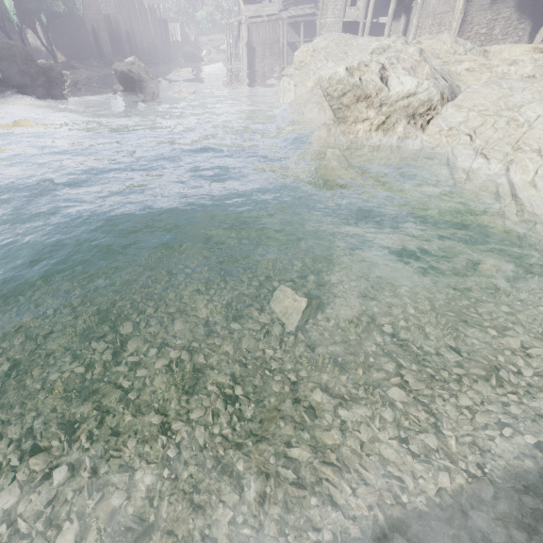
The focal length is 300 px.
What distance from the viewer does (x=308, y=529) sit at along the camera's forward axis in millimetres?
2643

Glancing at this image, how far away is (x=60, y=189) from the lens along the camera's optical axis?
8928mm

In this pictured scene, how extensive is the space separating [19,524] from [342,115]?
1123 cm

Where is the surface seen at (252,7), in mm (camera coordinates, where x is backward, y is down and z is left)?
(-42818, -36660, 2785)

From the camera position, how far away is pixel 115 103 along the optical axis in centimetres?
2153

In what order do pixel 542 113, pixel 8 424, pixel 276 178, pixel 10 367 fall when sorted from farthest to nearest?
pixel 276 178 > pixel 542 113 > pixel 10 367 > pixel 8 424

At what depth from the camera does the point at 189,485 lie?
118 inches

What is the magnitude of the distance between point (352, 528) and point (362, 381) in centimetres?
157

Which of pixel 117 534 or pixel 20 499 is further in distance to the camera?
pixel 20 499

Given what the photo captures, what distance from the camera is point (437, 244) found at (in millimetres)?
8055

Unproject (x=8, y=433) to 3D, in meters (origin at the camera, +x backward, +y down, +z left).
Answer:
(-3.53, 1.98, 3.23)

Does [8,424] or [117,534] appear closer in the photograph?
[117,534]

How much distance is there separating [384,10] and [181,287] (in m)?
38.8

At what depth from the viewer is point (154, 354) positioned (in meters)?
4.33

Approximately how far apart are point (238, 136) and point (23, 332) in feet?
39.6

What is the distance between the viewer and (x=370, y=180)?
866 centimetres

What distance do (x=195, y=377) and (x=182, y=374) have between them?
0.68ft

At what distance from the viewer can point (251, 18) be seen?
4414 cm

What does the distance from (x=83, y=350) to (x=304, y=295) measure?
138 inches

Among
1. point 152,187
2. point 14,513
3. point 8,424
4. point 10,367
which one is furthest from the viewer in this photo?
point 152,187

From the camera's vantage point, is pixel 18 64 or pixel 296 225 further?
pixel 18 64

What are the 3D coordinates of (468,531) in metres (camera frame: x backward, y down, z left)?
(-2.62, 2.26, -1.71)

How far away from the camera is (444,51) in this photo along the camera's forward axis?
41.1ft
